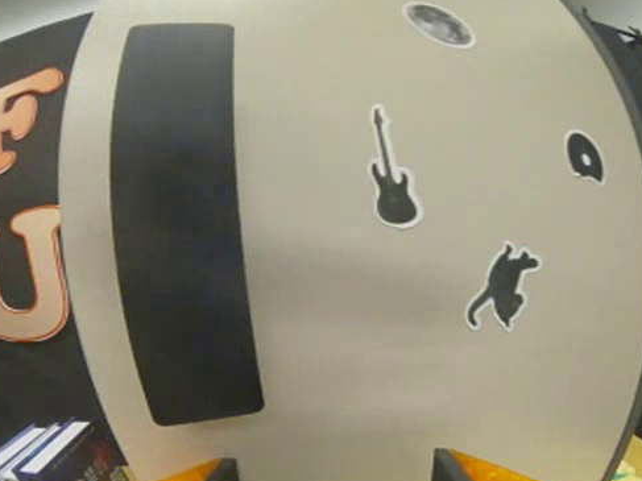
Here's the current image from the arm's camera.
I'm trying to figure out if the point at (x=42, y=451) or the point at (x=37, y=92) is closer to the camera. Which?
=> The point at (x=42, y=451).
I'm trying to figure out if the point at (x=641, y=71) or the point at (x=28, y=403) is closer to the camera. Which?
=> The point at (x=28, y=403).
Could you tell me how far apart the point at (x=11, y=78) and the point at (x=42, y=451) really are?
=> 87.7 cm.
Work out how far the point at (x=33, y=115) is from the camera's viewpoint.
=> 70.4 cm.
